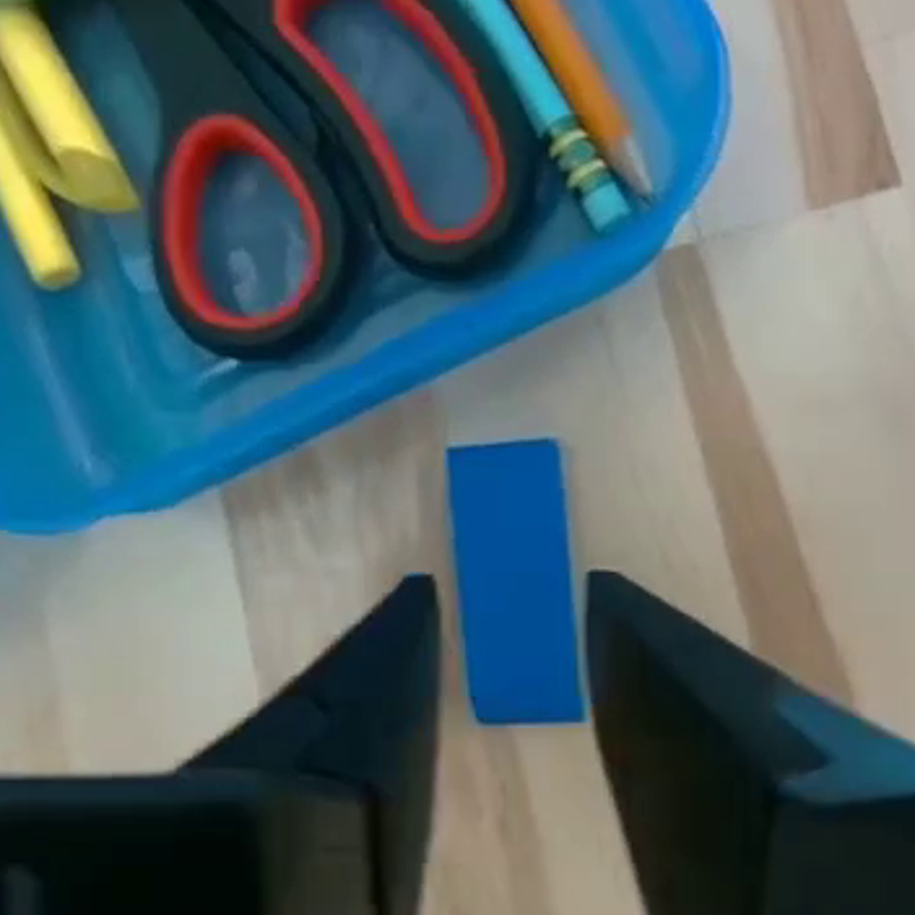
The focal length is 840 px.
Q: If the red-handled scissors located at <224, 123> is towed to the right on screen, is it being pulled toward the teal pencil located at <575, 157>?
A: yes
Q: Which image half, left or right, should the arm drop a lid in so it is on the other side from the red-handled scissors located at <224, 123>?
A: right
